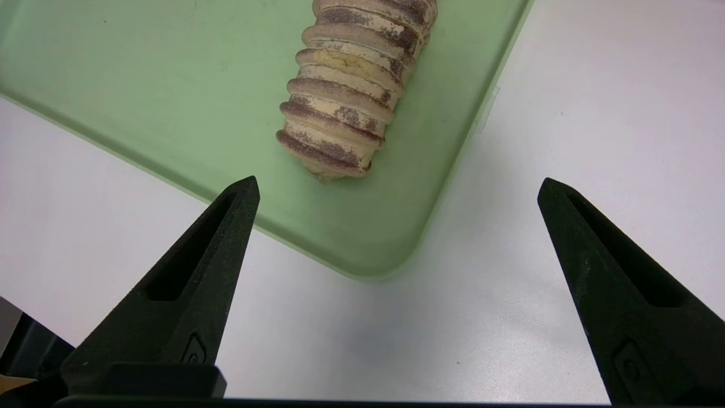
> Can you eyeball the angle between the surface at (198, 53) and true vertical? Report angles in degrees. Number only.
90
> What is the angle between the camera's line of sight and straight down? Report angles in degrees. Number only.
13
